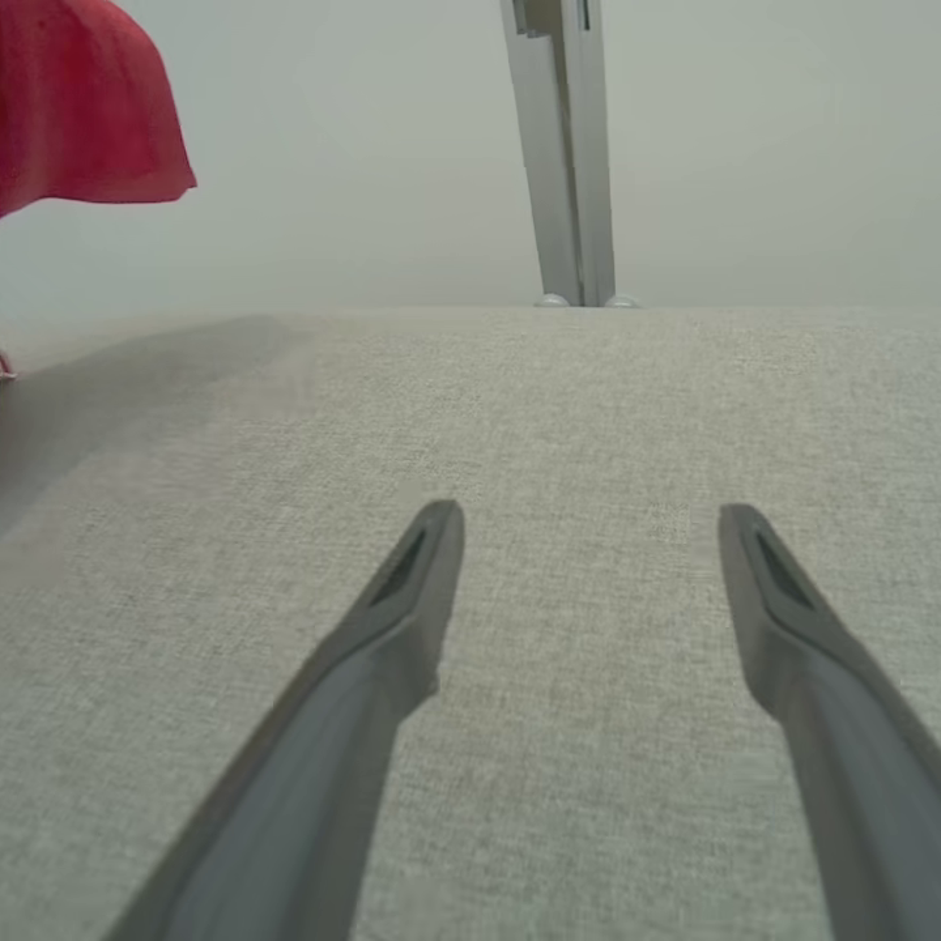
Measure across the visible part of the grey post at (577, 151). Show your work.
Physical size ~ 7.7 cm
Opposite edges: (523, 157), (608, 149)
Size in pixels = sqrt((608 - 523)**2 + (157 - 149)**2) = 85 px
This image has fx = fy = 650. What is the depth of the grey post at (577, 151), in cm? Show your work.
Distance from the camera = focal length * physical size / size in pixels = 650 * 7.7 / 85 = 58.9 cm
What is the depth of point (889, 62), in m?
0.480
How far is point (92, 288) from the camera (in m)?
0.771
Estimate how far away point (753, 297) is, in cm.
61.9
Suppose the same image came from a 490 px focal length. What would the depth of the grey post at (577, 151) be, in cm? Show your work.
Distance from the camera = focal length * physical size / size in pixels = 490 * 7.7 / 85 = 44.4 cm
